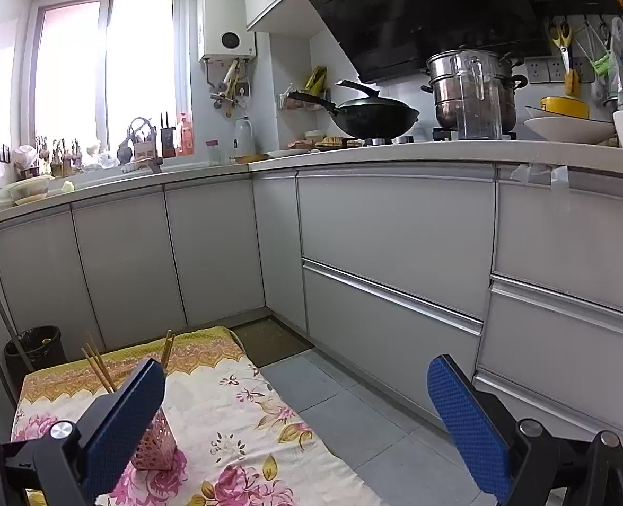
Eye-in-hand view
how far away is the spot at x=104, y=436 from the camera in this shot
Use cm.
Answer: 6.5 cm
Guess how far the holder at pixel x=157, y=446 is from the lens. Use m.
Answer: 0.389 m
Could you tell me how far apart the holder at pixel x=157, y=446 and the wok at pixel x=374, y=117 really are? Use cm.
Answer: 109.6 cm
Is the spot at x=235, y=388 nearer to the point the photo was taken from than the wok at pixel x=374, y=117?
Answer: Yep
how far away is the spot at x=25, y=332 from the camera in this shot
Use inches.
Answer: 35.1 in
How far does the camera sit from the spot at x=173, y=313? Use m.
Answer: 1.337 m
